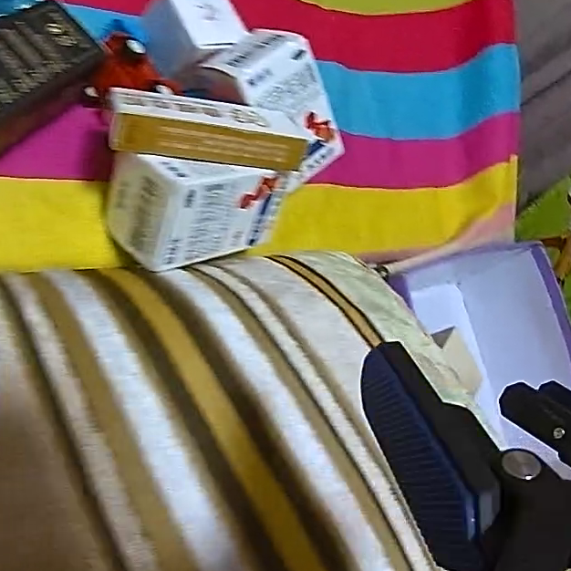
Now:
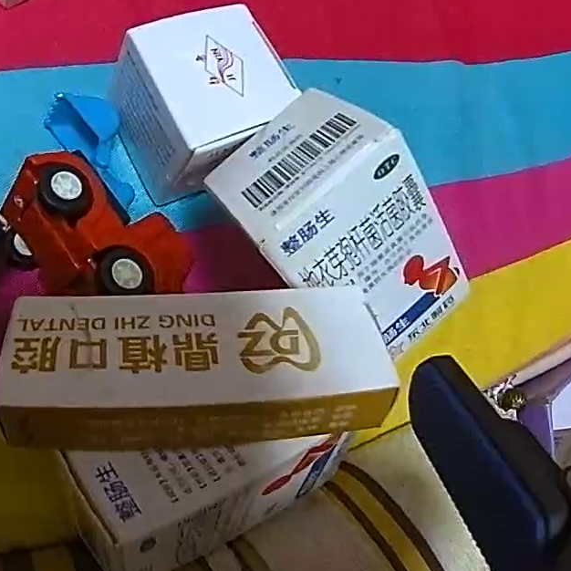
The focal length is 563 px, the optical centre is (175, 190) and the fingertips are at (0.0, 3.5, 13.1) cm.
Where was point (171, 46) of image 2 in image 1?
out of view
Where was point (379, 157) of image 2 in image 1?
[295, 48]
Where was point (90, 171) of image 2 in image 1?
[143, 49]
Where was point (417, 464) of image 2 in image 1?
[320, 258]
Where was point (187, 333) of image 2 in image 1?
[206, 106]
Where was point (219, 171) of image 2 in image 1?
[209, 60]
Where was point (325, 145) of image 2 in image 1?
[268, 44]
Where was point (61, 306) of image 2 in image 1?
[141, 93]
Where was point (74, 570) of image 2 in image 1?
[125, 273]
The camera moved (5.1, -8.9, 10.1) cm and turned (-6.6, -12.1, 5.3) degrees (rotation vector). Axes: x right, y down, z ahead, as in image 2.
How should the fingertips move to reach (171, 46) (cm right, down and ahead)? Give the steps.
Match in image 1: out of view, so can't triangulate
Estimated depth ≈ 14.9 cm
Right of the camera = (x − centre x) × depth / focal length = (171 − 175) × 14.9 / 563 = -0.1 cm
Down from the camera = (y − centre y) × depth / focal length = (46 − 190) × 14.9 / 563 = -3.8 cm
From the fingertips = (right, down, depth) − fingertips = (-0.1, -3.8, 14.9) − (0.0, 3.5, 13.1) = (-0.1, -7.3, 1.8) cm
Between the fingers? no
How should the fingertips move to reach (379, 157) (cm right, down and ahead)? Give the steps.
Match in image 1: (295, 48)
Lens distortion: small
With the camera's turn undone = (295, 48) rotated by (6.6, 12.1, -5.3) degrees = (416, -54)
Disparity in y = -54 − 157 = -211 px
Pixels from centre = -54 − 190 = -244 px
Depth = (focal length × move down − pixels from centre × move ahead) / disparity = (563 × (-8.9) − (-244) × 10.1) / (-211) = (-5010.7 − (-2464.4)) / (-211) = -2546.3 / (-211) = 12.1 cm
Right of the camera ≈ 4.6 cm
Down from the camera ≈ -0.7 cm
From the fingertips = (right, down, depth) − fingertips = (4.6, -0.7, 12.1) − (0.0, 3.5, 13.1) = (4.6, -4.2, -1.0) cm
Between the fingers? no
